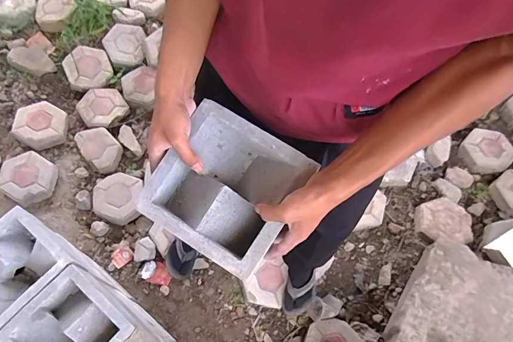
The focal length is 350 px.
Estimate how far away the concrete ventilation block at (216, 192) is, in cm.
55.1
